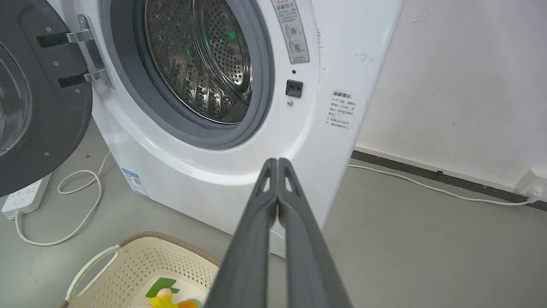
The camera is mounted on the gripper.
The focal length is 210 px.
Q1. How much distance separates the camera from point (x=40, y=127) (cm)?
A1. Somewhere near 38.7 cm.

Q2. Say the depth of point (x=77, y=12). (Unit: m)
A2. That's 0.348 m.

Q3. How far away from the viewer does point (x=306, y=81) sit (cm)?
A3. Depth: 29.2 cm.

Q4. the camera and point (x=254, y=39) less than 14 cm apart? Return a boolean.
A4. false

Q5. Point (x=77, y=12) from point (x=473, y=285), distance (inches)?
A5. I'd say 41.9 in.

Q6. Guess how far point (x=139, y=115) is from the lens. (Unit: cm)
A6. About 45.3 cm.

